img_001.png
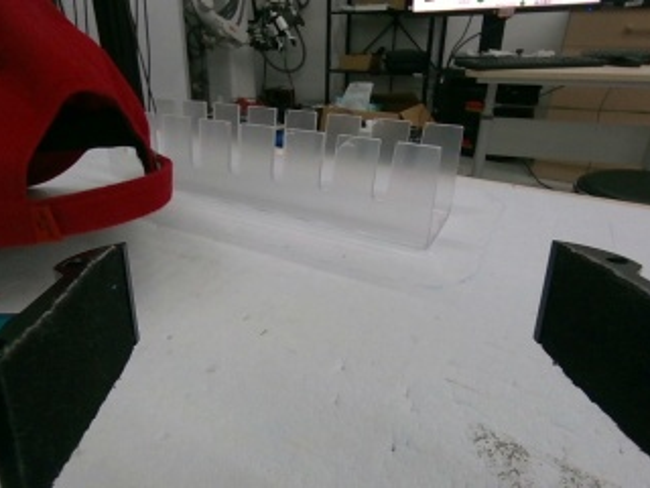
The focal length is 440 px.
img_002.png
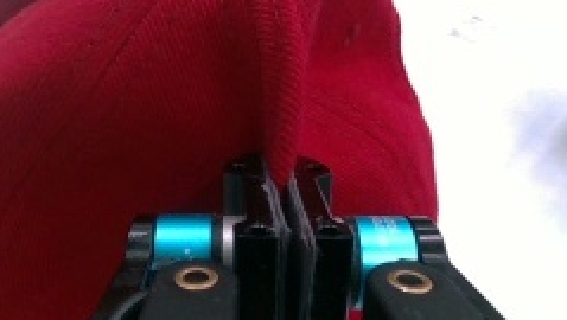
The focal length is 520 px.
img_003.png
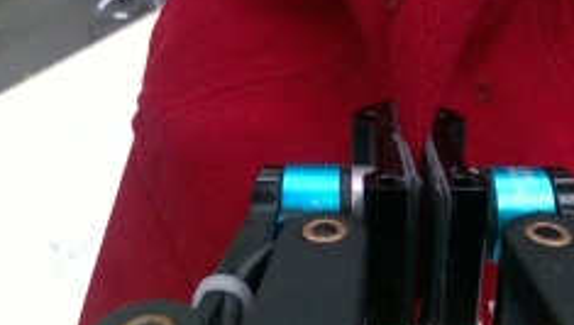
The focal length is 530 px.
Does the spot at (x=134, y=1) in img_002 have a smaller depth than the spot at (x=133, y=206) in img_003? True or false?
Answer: True
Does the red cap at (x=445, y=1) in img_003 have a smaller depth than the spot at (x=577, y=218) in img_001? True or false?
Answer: True
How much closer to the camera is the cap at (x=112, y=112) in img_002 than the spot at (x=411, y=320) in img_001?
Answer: 125 mm
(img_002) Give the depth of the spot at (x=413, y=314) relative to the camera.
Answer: 67 mm
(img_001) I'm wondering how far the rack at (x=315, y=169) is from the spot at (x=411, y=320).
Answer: 130 mm
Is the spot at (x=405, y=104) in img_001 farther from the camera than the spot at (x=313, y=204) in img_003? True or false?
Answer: True
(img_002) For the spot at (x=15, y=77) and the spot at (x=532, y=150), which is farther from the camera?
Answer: The spot at (x=532, y=150)
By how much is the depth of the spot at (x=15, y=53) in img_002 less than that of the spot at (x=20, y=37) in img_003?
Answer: 1509 mm
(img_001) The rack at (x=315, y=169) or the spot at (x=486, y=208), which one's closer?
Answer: The rack at (x=315, y=169)
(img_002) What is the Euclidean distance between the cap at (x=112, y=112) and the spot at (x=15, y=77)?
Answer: 19 mm
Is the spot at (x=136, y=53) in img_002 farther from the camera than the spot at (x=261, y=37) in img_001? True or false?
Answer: False
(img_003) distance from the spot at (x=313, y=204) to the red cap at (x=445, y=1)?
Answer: 47 mm
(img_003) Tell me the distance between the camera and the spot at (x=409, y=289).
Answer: 86 mm
